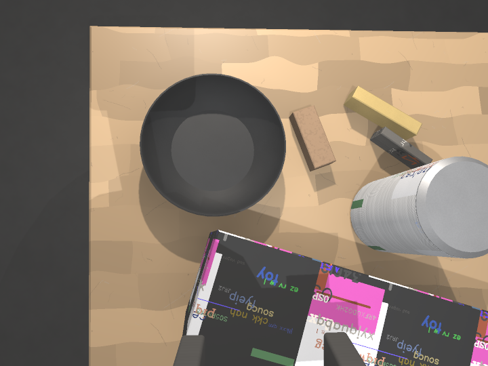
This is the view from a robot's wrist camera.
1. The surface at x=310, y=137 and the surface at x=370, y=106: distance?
~6.1 centimeters
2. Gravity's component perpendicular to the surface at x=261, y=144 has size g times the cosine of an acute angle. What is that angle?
~37 degrees
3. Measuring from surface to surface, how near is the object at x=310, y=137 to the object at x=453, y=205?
~3.5 centimeters
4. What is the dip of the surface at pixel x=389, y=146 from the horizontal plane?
~90 degrees
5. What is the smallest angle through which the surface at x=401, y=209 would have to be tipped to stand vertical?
~0 degrees
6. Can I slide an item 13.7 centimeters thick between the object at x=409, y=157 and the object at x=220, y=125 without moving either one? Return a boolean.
false
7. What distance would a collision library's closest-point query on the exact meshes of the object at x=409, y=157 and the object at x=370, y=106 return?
~0.9 centimeters
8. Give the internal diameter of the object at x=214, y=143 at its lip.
~11.8 centimeters
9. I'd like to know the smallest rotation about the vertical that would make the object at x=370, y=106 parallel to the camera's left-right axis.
~29 degrees
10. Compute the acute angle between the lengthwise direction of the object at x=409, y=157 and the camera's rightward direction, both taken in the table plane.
~34 degrees
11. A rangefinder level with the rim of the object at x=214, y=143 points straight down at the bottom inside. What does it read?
~2.7 centimeters
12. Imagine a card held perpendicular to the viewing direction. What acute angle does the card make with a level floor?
~10 degrees
